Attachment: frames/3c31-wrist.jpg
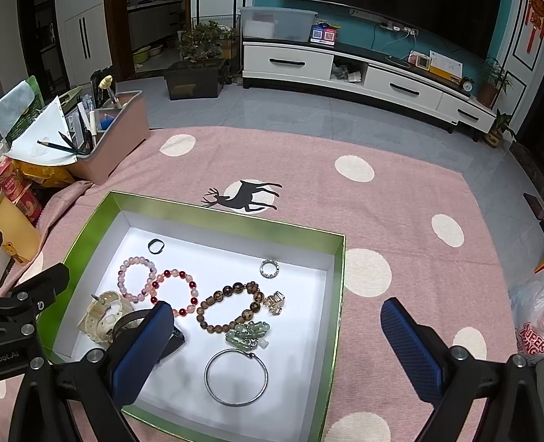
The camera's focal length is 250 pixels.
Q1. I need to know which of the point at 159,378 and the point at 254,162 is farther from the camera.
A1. The point at 254,162.

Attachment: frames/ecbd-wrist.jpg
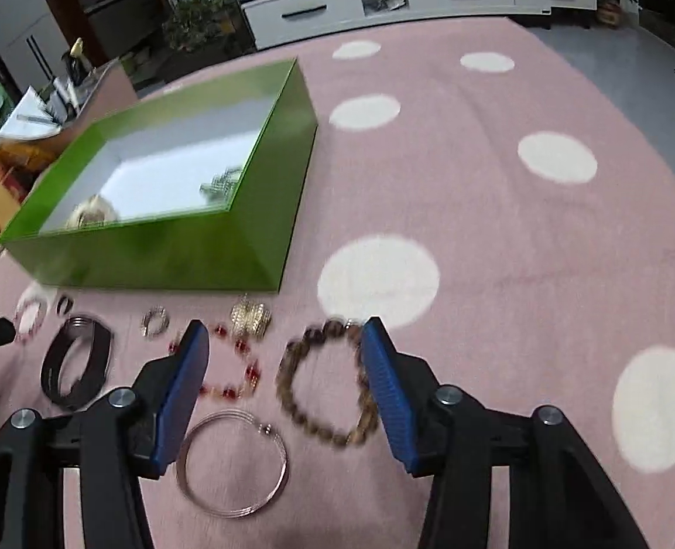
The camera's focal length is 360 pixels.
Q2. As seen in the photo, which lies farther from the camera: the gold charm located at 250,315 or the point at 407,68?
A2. The point at 407,68.

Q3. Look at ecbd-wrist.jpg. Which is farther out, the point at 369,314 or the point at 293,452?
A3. The point at 369,314.

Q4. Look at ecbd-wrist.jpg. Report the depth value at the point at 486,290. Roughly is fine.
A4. 19 centimeters.

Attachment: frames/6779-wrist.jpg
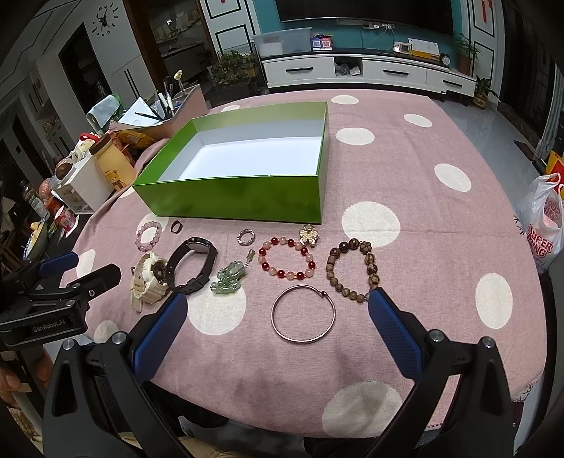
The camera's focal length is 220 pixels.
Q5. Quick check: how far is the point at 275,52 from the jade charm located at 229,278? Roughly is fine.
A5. 188 centimeters.

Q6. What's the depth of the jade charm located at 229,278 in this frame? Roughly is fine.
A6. 22 centimeters.

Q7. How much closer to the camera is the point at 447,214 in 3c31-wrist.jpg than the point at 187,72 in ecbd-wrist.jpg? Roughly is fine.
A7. 116 centimeters.

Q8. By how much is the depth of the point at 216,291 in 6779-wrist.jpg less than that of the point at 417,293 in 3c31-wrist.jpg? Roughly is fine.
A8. 4 centimeters.

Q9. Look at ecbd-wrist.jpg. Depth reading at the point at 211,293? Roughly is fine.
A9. 23 centimeters.

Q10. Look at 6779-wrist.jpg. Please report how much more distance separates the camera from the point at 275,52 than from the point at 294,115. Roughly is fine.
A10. 101 centimeters.

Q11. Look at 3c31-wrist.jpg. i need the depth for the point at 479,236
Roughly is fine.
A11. 33 centimeters.

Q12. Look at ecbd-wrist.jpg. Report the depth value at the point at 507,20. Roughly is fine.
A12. 44 centimeters.

